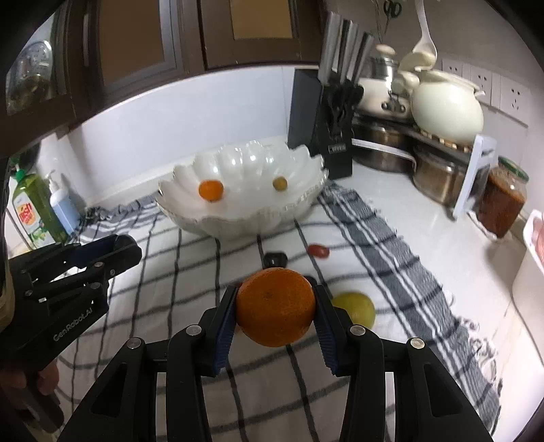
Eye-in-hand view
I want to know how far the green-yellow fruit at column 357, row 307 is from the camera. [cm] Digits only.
16.0

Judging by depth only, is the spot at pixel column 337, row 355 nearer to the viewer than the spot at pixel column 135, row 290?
yes

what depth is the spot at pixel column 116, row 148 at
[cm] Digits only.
35.6

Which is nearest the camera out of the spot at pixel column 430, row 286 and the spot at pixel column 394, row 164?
spot at pixel column 430, row 286

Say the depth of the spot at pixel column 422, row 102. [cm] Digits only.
24.4

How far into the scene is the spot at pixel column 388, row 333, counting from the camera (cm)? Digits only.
17.2

